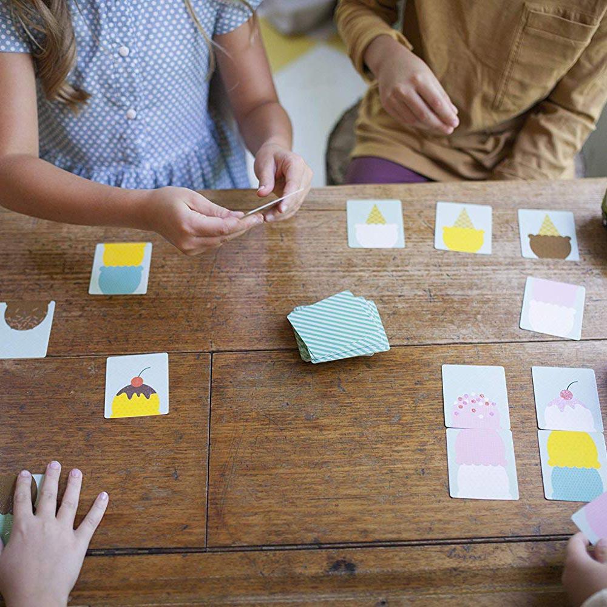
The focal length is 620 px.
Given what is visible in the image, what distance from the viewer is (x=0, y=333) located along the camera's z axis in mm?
933

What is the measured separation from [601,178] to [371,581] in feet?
2.58

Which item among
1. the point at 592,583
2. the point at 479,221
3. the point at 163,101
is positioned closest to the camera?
the point at 592,583

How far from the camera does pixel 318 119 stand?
250cm

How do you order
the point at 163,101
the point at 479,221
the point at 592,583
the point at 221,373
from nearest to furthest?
the point at 592,583
the point at 221,373
the point at 479,221
the point at 163,101

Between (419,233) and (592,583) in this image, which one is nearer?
(592,583)

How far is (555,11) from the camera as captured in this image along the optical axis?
1.16 metres

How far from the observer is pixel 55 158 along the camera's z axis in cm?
132

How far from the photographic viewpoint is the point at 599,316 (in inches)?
37.3

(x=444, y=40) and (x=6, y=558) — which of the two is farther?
(x=444, y=40)

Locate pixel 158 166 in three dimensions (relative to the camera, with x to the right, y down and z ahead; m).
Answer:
(-0.31, -0.29, 1.32)

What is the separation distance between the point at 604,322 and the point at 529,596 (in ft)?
1.40

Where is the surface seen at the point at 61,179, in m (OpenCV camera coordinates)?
(-0.40, -0.21, 1.03)

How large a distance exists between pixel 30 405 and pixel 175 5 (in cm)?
75

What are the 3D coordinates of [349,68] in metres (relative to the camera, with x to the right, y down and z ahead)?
(0.19, -1.00, 2.63)

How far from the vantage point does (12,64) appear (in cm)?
105

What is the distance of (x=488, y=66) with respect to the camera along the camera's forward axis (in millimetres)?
1269

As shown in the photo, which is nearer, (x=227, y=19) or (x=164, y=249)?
(x=164, y=249)

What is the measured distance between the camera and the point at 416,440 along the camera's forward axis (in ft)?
2.74

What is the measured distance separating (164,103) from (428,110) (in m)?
0.52

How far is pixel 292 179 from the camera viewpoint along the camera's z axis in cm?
101

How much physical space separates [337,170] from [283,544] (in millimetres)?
1065

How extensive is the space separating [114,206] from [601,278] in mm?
785
